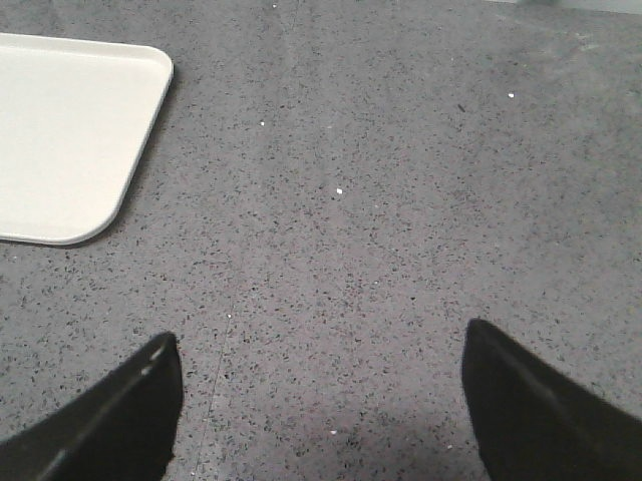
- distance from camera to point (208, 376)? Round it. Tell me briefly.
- Along the camera's viewing axis, point (208, 376) is 30 cm out.
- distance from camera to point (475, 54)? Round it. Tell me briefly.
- Along the camera's viewing axis, point (475, 54) is 50 cm out.
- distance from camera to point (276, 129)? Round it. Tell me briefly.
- Along the camera's viewing axis, point (276, 129) is 42 cm out.
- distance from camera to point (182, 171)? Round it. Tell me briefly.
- Along the camera's viewing axis, point (182, 171) is 39 cm out.
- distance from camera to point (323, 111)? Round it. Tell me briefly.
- Along the camera's viewing axis, point (323, 111) is 44 cm out.
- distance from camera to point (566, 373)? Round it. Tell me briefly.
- Along the camera's viewing axis, point (566, 373) is 31 cm out.
